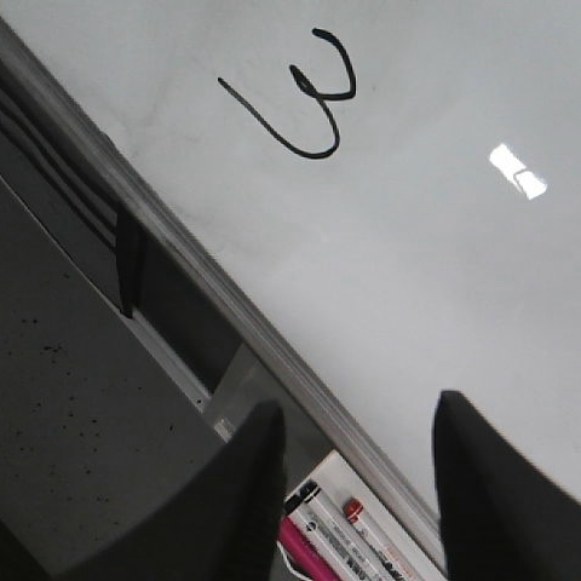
Question: Am I, at my fingertips, closer than 200 millimeters to the marker @ (363,527)? Answer yes or no.
Answer: no

